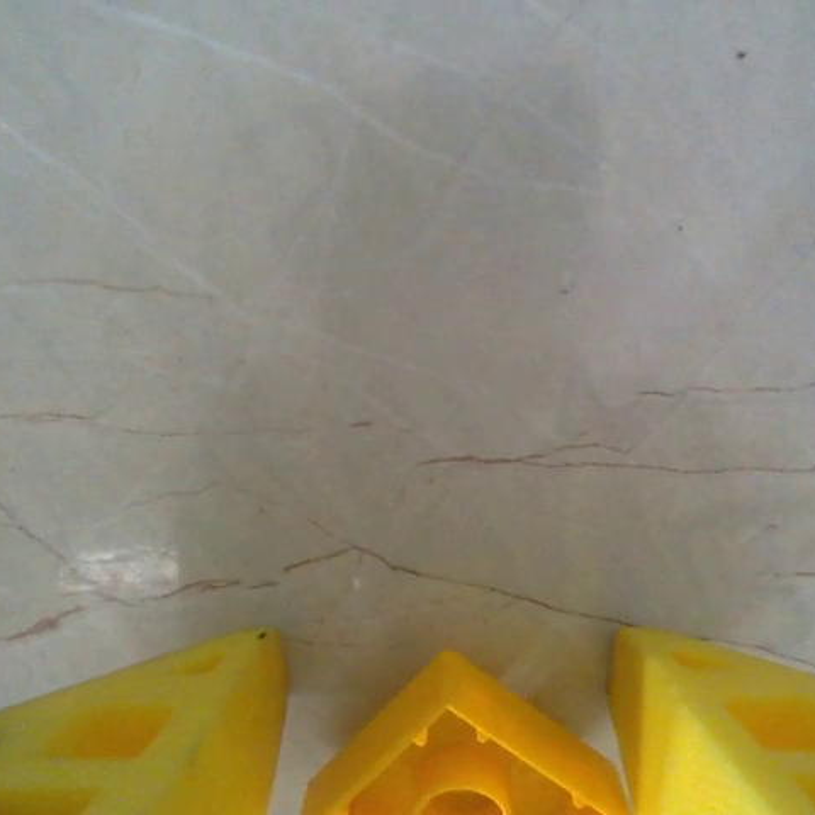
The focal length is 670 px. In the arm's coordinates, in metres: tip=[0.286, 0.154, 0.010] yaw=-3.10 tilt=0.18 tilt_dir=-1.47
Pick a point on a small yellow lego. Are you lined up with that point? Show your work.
Small yellow lego: pixel (455, 746)
Spot straight below the gripper: (445, 661)
Gap right in the image ≈ 0.002 m
Gap up in the image ≈ -0.007 m
Image right, in the arm's axes = (cos(yaw), sin(yaw)) = (cos(-3.10), sin(-3.10)) = (-0.999, -0.042)
Image up, in the arm's axes = (-sin(yaw), cos(yaw)) = (0.042, -0.999)
Move = gap right × image right + gap up × image up = 0.002 × (-0.999, -0.042) + (-0.007) × (0.042, -0.999) = (-0.002, 0.007) m
New position = tip + move = (0.286, 0.154) + (-0.002, 0.007) = (0.284, 0.161) m
Distance to move = √((-0.002)² + 0.007²) = 0.007 m
Lined up (within 0.02 m)? 0.007 < 0.02, so yes
